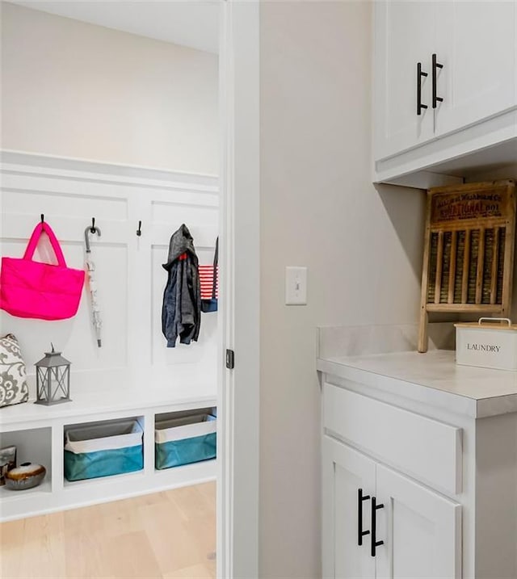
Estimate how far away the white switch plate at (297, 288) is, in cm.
138.2
